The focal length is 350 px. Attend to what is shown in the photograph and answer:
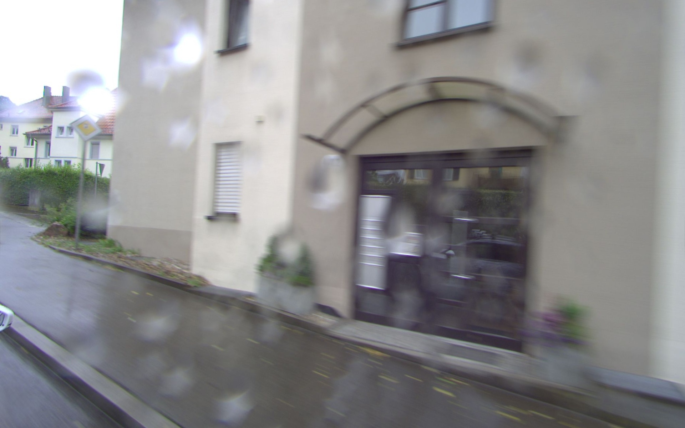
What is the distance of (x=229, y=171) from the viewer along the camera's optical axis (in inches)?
235

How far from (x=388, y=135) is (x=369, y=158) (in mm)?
396

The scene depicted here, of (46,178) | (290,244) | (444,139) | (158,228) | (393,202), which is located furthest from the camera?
(46,178)

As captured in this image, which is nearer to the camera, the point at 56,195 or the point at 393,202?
the point at 393,202

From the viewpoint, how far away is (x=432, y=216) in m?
4.34

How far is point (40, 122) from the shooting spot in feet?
147

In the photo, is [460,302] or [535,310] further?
[460,302]

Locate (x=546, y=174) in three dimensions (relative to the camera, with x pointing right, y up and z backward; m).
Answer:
(2.11, 0.49, -3.68)

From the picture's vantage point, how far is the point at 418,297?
776cm

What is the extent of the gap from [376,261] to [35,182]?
75.2 ft

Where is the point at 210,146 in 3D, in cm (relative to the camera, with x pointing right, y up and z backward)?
(-230, 128, -606)

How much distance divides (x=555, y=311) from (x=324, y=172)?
3.18 meters

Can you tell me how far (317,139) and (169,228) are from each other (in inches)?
162

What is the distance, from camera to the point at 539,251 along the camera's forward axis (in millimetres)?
3683

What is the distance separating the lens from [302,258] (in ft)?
15.8

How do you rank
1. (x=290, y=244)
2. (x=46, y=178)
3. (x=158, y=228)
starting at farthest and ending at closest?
(x=46, y=178)
(x=158, y=228)
(x=290, y=244)

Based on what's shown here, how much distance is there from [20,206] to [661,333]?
26257 mm

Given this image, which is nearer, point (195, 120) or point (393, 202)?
point (393, 202)

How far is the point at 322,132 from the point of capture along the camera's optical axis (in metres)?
5.00

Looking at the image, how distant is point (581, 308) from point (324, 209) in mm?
3148

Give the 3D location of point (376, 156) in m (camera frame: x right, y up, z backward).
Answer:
(0.44, 0.85, -4.68)

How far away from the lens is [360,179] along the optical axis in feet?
15.8

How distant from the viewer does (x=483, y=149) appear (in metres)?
4.00
